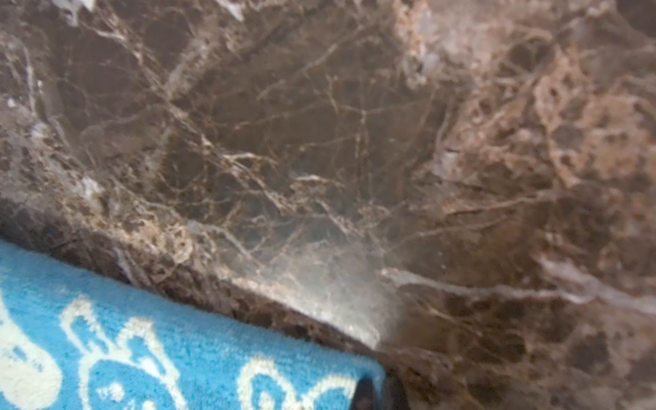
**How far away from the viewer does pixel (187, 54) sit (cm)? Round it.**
10 cm, roughly.

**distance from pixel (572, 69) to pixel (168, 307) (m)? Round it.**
Around 0.13 m, point to point.

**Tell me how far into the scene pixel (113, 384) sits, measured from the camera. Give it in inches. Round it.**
Approximately 5 in.

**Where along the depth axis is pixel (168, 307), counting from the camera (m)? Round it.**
0.12 m, roughly.

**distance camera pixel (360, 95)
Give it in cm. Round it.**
About 8 cm from the camera.

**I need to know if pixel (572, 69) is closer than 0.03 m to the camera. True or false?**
False.

